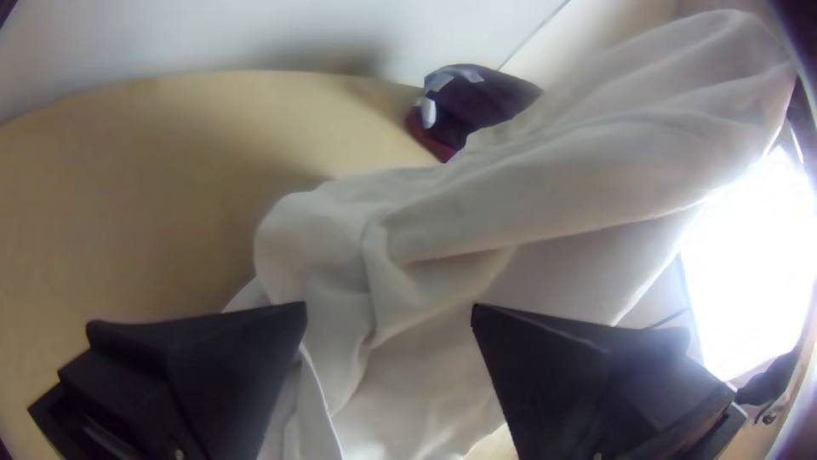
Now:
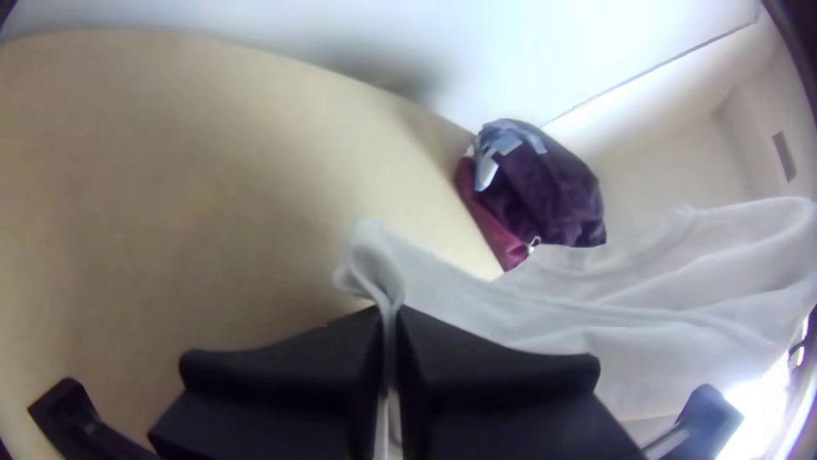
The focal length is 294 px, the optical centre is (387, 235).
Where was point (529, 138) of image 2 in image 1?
[463, 73]
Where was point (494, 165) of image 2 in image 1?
[432, 102]
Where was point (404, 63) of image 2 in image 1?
[344, 47]
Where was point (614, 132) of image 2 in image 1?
[575, 55]
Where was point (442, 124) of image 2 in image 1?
[390, 87]
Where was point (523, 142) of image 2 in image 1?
[455, 77]
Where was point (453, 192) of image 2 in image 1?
[406, 136]
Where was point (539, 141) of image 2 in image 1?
[474, 73]
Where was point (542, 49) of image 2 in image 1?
out of view
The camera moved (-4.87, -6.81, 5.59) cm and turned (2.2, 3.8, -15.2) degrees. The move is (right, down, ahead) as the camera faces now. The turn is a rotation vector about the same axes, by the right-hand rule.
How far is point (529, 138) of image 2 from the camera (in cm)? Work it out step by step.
In image 1: (463, 73)
Lens distortion: too large to triangulate
Depth by eye ≈ 36.7 cm
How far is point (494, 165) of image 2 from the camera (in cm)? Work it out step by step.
In image 1: (432, 102)
Lens distortion: too large to triangulate
Depth by eye ≈ 33.0 cm
